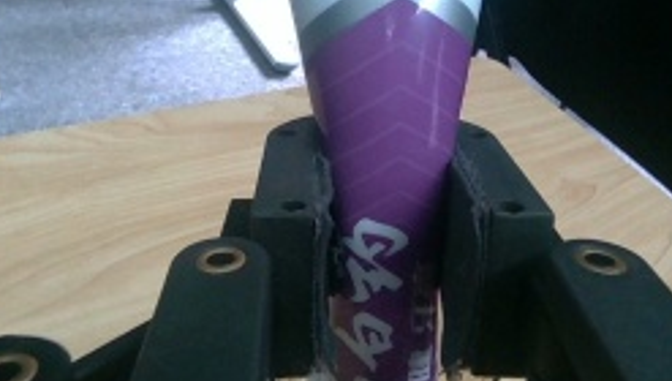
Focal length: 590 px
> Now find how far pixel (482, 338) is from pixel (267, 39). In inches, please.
64.3
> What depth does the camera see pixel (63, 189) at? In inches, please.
14.2
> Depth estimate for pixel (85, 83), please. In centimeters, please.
138.6
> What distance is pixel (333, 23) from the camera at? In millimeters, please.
82
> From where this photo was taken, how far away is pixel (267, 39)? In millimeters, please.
1639
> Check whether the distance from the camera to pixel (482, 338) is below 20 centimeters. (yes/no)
yes
